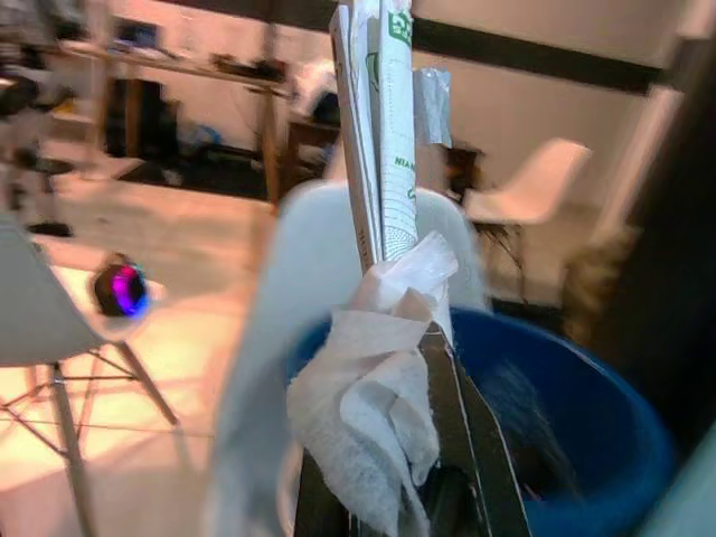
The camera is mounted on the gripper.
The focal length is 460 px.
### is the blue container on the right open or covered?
it's open at the top, with no lid on it.

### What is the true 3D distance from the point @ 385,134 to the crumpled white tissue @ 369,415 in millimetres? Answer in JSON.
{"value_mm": 88}

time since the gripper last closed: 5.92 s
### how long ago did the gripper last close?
the gripper last closed 5.92 s ago.

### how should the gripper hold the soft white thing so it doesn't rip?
pinch it gently and avoid tugging, since thin paper like that tears easily.

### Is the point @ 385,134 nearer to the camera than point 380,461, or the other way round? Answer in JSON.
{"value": "point 380,461"}

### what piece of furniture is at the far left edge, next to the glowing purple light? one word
chair

